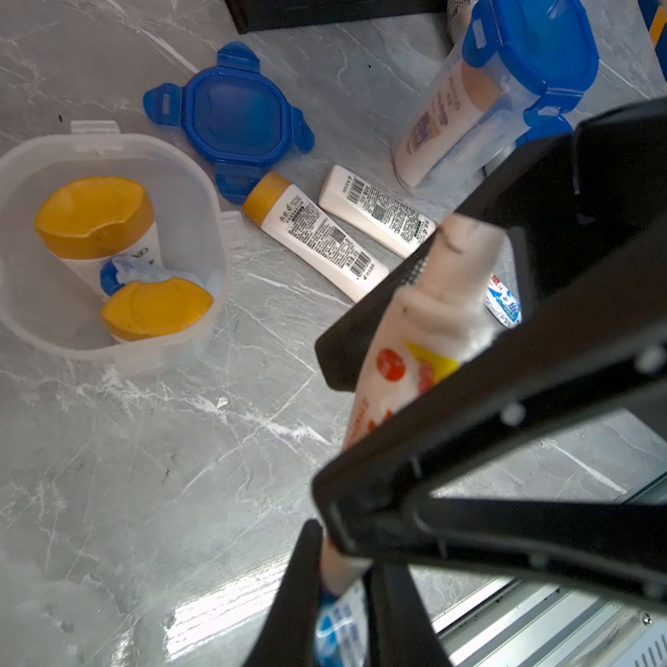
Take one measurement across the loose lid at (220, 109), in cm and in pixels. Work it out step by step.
True size ≈ 8.9 cm
Opposite edges: (194, 76), (270, 170)
Size in the image = √((270 − 194)² + (170 − 76)²) = 121 px
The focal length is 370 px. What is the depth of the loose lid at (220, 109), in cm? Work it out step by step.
Distance = focal length × true size ÷ size in the image = 370 × 8.9 ÷ 121 = 27.2 cm
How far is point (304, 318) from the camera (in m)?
0.294
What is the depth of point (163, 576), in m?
0.234
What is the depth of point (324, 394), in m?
0.290
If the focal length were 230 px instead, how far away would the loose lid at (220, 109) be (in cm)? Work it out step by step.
Distance = focal length × true size ÷ size in the image = 230 × 8.9 ÷ 121 = 16.9 cm
